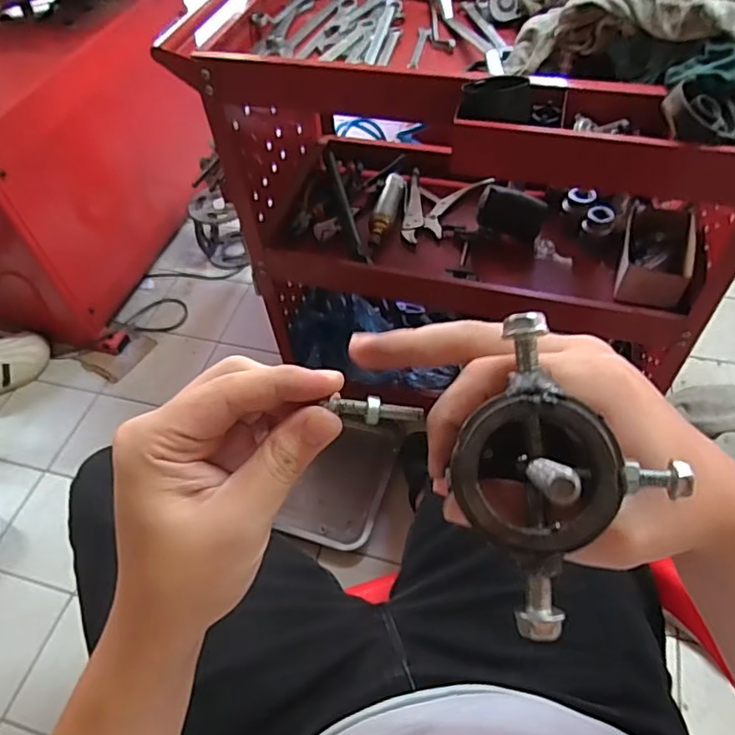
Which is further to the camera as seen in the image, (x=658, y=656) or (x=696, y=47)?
(x=696, y=47)

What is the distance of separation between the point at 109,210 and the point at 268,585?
125.4 cm

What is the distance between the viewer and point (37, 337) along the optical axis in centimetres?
124.6

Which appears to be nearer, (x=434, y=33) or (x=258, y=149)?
(x=434, y=33)

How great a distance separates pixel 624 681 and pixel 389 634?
0.542 ft

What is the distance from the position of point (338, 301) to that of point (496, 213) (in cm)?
35.3

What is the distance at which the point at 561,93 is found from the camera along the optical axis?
565 mm

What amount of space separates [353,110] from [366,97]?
0.031 meters

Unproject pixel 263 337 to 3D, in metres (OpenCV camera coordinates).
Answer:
(-0.233, -0.066, 1.275)

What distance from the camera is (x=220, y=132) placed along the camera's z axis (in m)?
0.732

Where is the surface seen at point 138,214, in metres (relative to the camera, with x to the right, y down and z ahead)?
(-0.597, -0.398, 1.488)

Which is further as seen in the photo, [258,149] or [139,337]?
[139,337]

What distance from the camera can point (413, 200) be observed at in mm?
978

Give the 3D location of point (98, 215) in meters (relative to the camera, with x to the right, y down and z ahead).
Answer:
(-0.672, -0.378, 1.425)

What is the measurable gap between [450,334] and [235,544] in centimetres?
10.9

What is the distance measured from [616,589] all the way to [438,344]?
31.2cm

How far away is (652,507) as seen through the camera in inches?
7.11

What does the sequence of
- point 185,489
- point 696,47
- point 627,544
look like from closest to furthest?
point 627,544 → point 185,489 → point 696,47

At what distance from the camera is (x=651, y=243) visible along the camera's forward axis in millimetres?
849

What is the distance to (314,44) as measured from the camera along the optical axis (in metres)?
0.744

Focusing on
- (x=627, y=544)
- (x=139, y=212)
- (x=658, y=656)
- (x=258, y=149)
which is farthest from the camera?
(x=139, y=212)

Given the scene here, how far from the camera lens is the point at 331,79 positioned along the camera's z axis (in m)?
0.983

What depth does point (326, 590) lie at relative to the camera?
0.494 m
